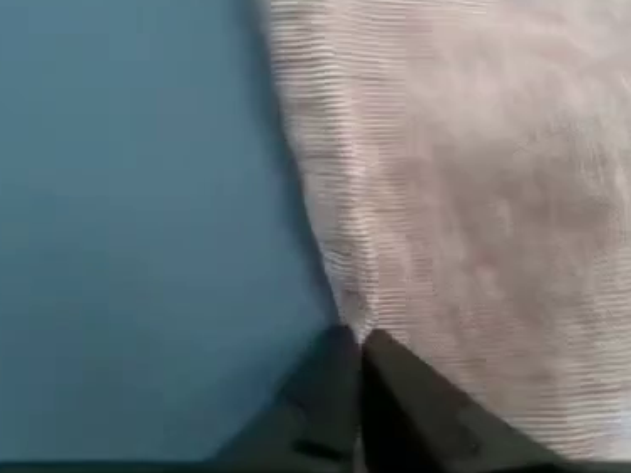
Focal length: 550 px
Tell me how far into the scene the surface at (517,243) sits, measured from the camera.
The surface at (517,243) sits about 0.105 m away.
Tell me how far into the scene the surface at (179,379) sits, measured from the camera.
The surface at (179,379) sits about 0.099 m away.
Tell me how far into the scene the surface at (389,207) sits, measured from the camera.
The surface at (389,207) sits about 0.100 m away.
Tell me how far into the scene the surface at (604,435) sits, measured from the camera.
The surface at (604,435) sits about 0.105 m away.
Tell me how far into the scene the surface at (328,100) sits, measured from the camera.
The surface at (328,100) sits about 0.098 m away.
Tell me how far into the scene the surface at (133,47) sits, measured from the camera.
The surface at (133,47) sits about 0.101 m away.
